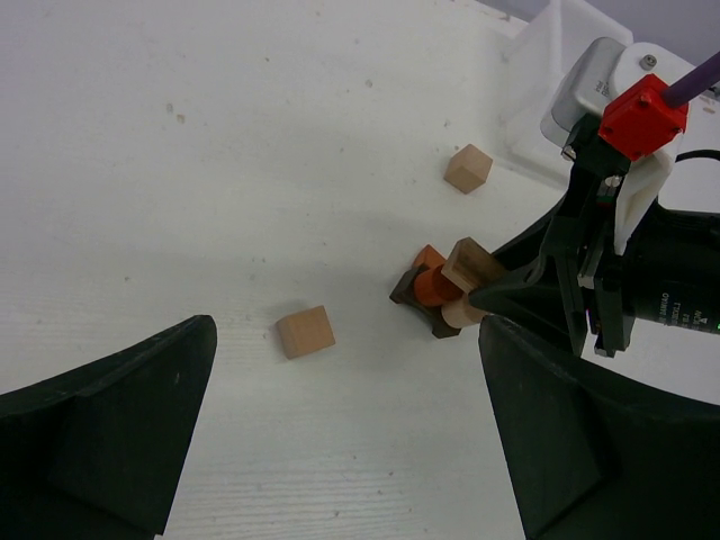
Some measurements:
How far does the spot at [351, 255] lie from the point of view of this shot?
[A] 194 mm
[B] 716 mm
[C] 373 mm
[C] 373 mm

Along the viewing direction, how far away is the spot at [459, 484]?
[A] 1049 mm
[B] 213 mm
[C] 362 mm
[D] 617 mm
[C] 362 mm

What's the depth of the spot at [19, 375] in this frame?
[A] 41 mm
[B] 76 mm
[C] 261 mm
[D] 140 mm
[C] 261 mm

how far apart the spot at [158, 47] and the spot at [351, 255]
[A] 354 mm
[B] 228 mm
[B] 228 mm

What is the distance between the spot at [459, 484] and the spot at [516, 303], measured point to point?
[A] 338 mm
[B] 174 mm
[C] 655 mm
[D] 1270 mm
[B] 174 mm

